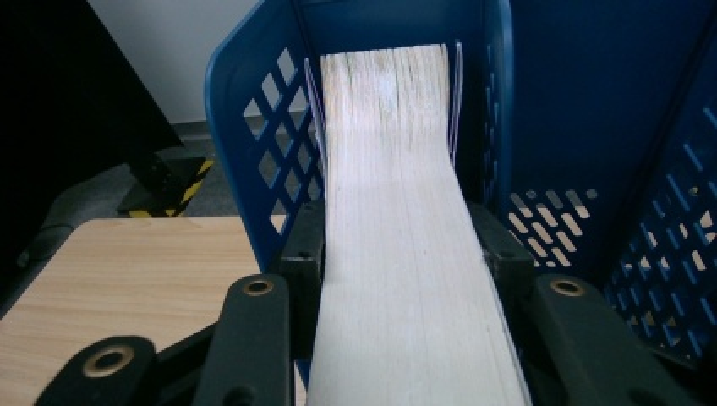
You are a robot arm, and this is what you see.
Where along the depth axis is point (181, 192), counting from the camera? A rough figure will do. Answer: Somewhere near 60 inches.
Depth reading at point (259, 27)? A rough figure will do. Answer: Roughly 5 inches.
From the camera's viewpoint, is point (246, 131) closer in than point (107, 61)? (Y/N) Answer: Y
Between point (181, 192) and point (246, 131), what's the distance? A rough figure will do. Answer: Roughly 61 inches.
